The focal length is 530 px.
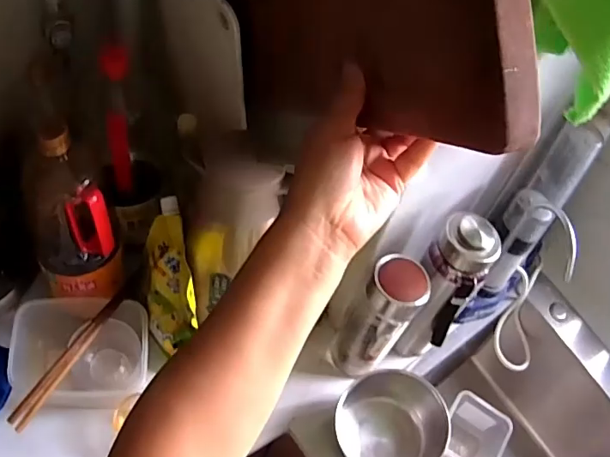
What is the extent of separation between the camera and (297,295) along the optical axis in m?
0.310

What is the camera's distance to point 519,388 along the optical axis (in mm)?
954

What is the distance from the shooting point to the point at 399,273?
0.561 metres

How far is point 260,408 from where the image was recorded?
0.316 metres

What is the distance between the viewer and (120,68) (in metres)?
0.554

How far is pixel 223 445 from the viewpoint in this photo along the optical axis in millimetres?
300

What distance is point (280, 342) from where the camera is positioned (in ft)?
1.011

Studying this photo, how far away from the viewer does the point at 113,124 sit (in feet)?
1.898

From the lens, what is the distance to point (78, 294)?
1.956ft
